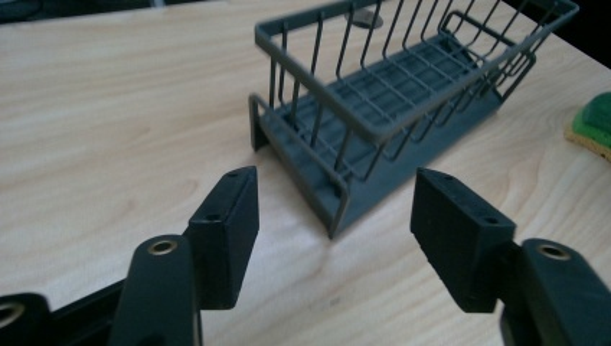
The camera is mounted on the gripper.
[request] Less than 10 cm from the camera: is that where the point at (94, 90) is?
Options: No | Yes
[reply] No
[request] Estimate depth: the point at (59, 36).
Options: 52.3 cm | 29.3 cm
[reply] 29.3 cm
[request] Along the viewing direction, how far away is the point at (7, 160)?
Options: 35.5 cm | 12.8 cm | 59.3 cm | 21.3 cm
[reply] 21.3 cm
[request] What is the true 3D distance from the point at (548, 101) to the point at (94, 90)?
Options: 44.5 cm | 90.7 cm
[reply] 44.5 cm
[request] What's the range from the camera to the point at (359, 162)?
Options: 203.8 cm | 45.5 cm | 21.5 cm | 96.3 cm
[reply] 21.5 cm
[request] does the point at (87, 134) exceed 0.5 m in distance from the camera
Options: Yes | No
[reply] No
